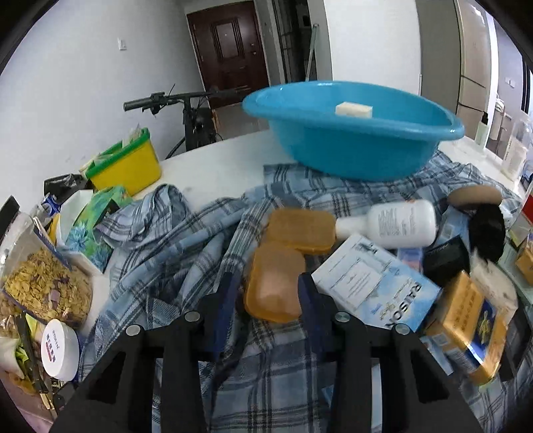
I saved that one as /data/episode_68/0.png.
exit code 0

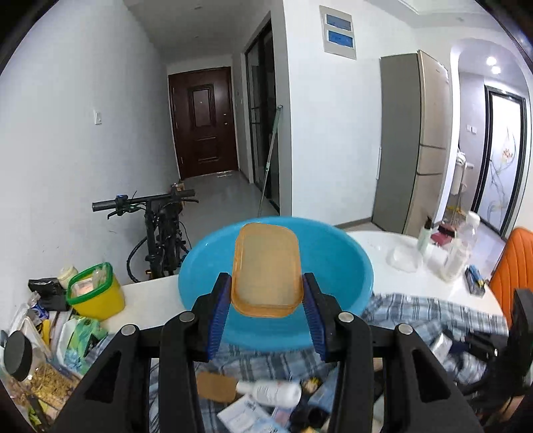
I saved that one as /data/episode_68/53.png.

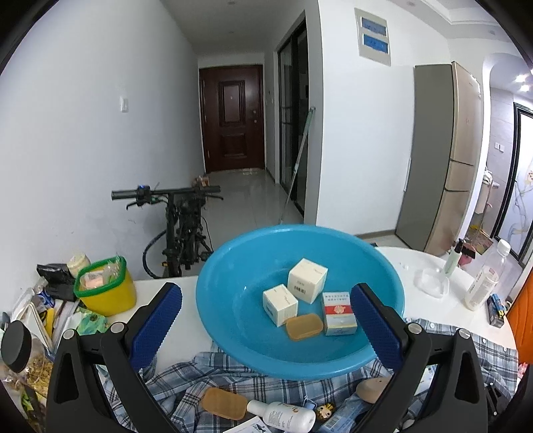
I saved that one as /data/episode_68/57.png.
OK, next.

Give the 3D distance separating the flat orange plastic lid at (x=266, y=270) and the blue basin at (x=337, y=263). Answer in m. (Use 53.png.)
0.336 meters

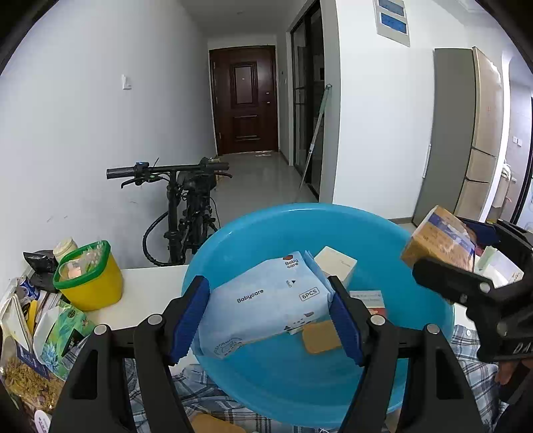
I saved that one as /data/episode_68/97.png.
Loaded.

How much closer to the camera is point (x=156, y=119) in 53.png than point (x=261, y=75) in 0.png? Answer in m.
0.974 meters

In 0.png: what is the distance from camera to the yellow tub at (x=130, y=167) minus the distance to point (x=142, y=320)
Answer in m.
0.154 meters

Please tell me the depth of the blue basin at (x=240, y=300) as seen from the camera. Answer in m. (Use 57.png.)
0.381 meters

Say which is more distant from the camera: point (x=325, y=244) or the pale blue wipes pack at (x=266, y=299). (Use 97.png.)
point (x=325, y=244)

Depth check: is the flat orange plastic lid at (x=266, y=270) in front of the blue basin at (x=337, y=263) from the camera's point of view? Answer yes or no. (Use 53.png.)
yes

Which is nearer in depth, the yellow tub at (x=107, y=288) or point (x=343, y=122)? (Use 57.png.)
the yellow tub at (x=107, y=288)

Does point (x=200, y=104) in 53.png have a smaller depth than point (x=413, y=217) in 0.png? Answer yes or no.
no

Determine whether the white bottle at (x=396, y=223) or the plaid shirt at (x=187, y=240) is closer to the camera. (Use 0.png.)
the white bottle

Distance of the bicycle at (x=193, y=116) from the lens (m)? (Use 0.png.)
0.680 meters

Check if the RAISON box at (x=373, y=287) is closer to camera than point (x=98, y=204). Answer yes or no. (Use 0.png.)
yes

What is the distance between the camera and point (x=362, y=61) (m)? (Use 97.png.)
0.928 meters

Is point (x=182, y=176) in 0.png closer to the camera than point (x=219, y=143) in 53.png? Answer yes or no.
yes

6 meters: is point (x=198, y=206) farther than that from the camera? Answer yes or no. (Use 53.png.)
no

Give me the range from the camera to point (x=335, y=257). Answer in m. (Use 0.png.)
0.148 meters

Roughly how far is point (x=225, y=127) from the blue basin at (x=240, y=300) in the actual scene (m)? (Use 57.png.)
3.859 meters

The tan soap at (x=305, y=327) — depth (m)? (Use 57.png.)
0.320 meters

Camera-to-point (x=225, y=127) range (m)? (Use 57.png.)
3.591 meters

